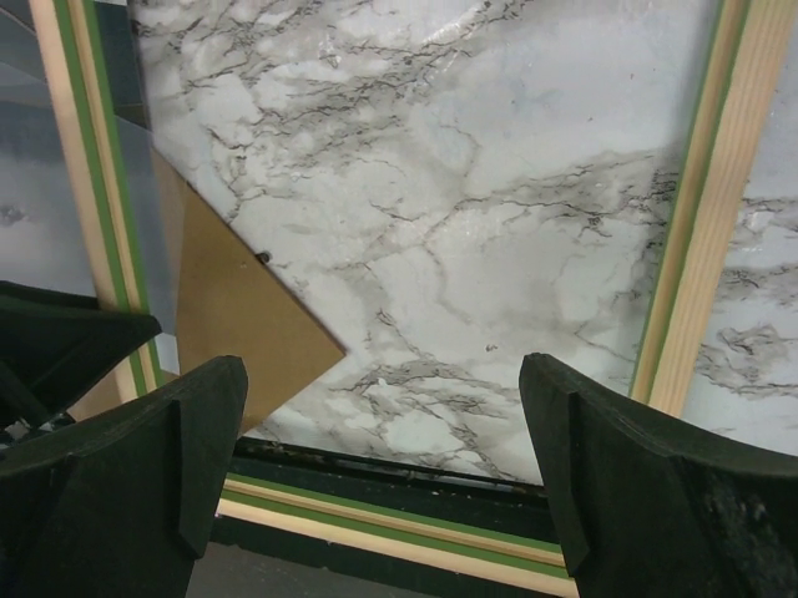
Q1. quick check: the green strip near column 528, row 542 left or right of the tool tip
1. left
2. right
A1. 2.

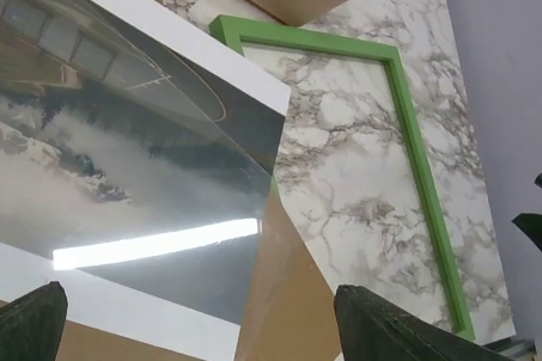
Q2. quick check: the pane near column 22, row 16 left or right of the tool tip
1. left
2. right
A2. 1.

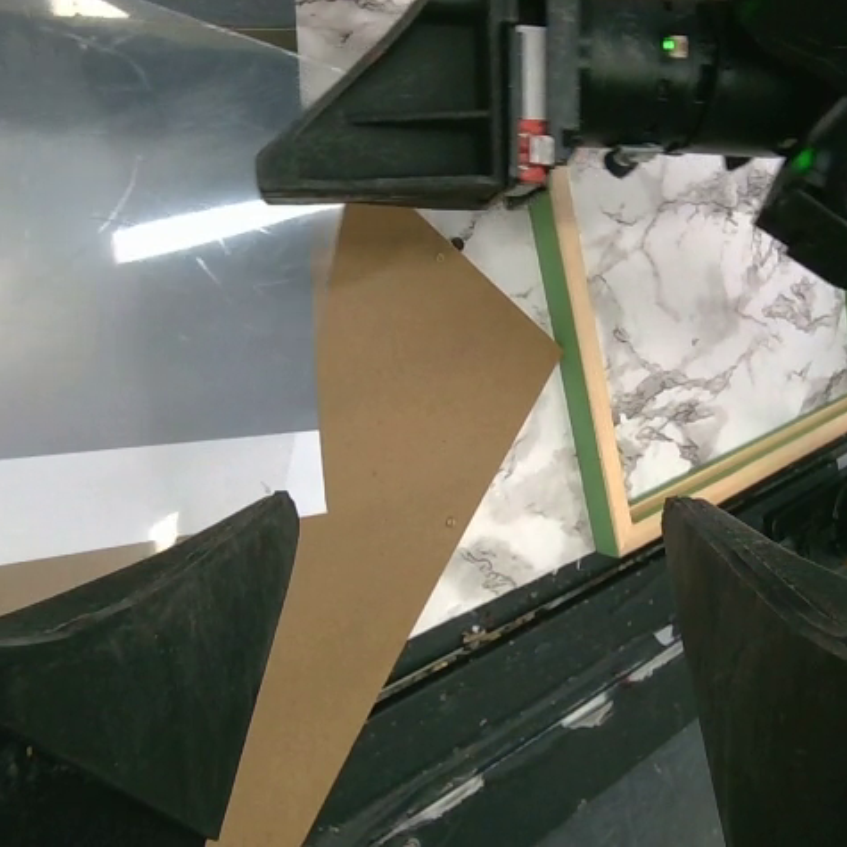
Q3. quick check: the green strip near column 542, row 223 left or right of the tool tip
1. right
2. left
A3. 1.

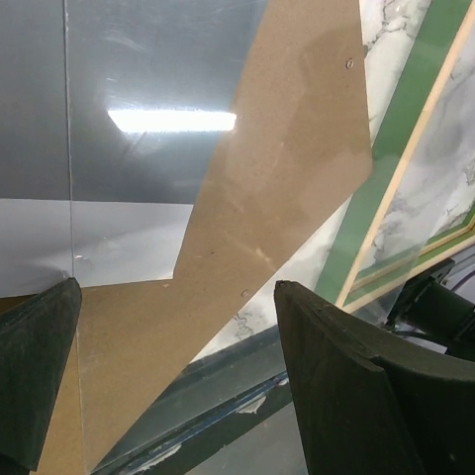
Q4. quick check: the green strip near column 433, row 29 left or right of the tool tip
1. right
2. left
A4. 1.

